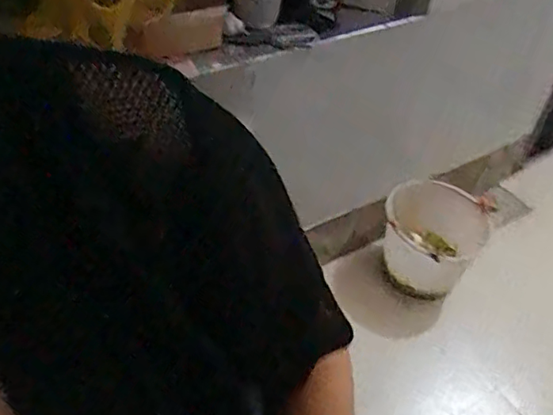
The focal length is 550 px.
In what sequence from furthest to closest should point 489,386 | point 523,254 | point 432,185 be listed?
point 523,254, point 432,185, point 489,386

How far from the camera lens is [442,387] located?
150.7 centimetres

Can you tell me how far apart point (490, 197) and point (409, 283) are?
0.528 metres

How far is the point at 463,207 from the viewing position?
1.672m

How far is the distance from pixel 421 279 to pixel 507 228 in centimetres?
56.5

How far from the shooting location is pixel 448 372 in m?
1.529

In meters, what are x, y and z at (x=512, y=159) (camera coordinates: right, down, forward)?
(0.806, -0.164, 1.897)

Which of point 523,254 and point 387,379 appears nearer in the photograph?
point 387,379

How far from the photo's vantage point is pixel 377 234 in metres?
1.652

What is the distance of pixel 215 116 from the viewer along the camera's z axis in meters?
0.342

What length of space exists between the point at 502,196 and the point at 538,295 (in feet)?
1.183

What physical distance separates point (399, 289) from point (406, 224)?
0.219 metres

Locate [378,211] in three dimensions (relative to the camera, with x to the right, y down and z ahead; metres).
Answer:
(0.295, 0.010, 1.606)

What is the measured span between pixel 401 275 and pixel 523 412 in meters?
0.477

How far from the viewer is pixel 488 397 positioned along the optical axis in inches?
57.64

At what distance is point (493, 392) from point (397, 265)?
16.68 inches

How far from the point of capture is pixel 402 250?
5.233ft

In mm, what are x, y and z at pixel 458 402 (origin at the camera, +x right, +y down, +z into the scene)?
(481, 516, 1467)

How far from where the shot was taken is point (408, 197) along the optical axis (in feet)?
5.788

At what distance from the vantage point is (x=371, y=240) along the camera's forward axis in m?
1.672

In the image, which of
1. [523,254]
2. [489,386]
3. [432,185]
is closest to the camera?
[489,386]

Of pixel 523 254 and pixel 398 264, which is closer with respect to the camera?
pixel 398 264
